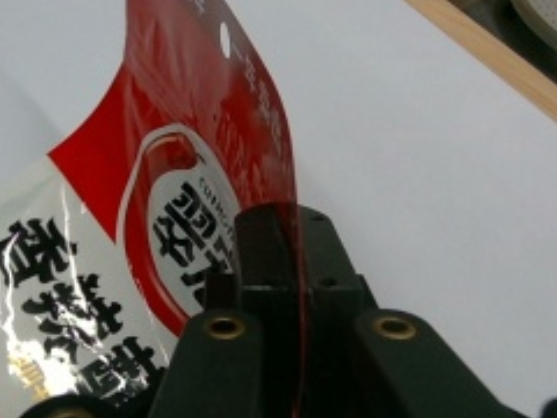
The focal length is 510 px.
[INFO] the bag @ (91,272) camera range: 19.4 cm
[INFO] real distance the bag @ (91,272) to point (511,98): 31.1 cm
[INFO] point (103,56) / point (19,80) distance: 4.7 cm
[INFO] distance camera to point (19,80): 23.9 cm
[INFO] distance from point (326,284) to point (465,70): 33.2 cm
[INFO] distance from camera to point (465,70): 37.0 cm
[INFO] sensor-to-point (307,163) distance: 26.9 cm
[INFO] distance camera to point (511,98): 36.8 cm
